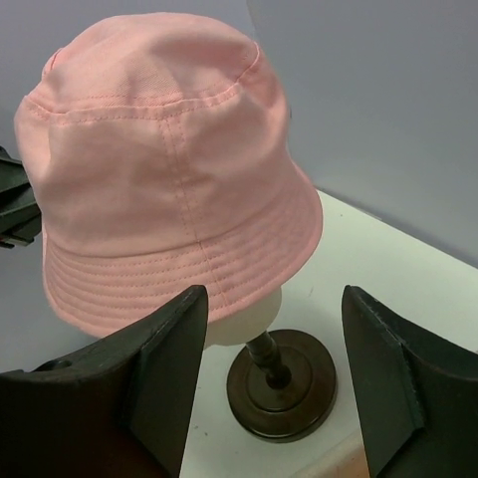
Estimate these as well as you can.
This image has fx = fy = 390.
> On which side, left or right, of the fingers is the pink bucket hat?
Left
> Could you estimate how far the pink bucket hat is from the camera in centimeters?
Around 19.8 centimeters
